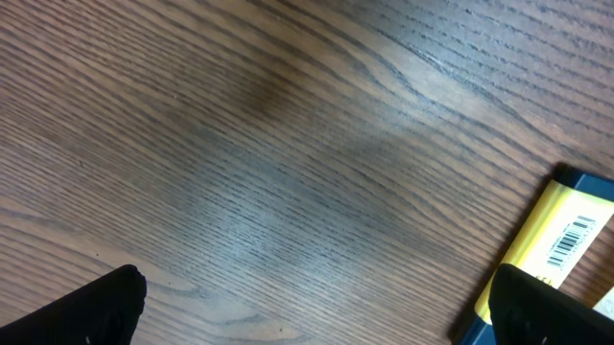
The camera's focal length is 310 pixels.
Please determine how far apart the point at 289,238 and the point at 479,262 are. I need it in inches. 3.9
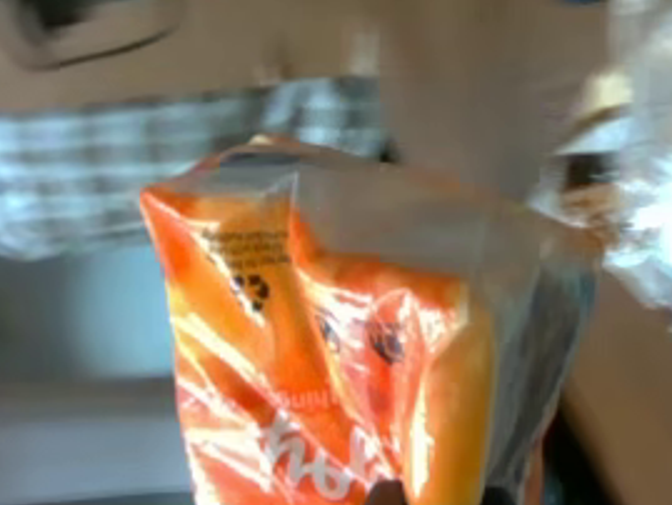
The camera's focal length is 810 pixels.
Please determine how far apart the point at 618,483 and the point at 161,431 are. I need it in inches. 9.6
